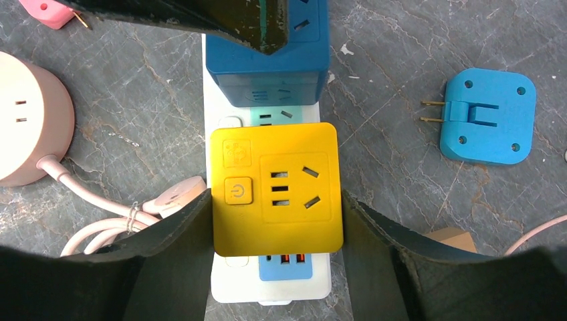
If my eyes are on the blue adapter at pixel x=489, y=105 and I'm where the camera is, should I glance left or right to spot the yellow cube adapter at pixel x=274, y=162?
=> Left
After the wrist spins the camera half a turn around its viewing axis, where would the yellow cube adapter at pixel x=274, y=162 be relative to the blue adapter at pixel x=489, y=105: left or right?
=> Right
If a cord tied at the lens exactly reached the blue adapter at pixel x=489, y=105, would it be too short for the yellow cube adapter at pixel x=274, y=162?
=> No
